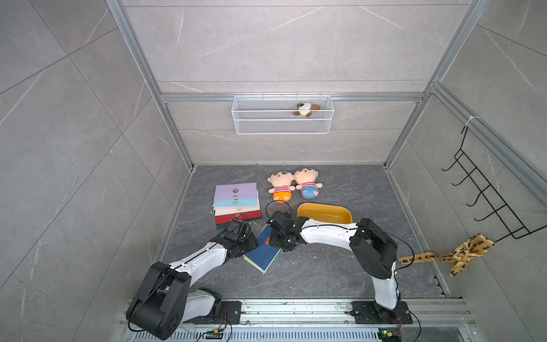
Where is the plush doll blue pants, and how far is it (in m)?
(306, 178), 1.067 m
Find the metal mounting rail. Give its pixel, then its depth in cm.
(266, 314), 75.9 cm
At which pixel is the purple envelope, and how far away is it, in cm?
(240, 190), 110.4 cm
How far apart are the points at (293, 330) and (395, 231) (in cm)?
61.7
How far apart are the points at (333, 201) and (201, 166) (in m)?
0.784
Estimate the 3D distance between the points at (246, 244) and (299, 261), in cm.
24.9
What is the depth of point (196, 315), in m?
0.574
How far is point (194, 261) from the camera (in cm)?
51.3
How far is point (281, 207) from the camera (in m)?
1.044
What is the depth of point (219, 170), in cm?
120.7
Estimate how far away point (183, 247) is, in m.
0.918
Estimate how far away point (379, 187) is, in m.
1.121
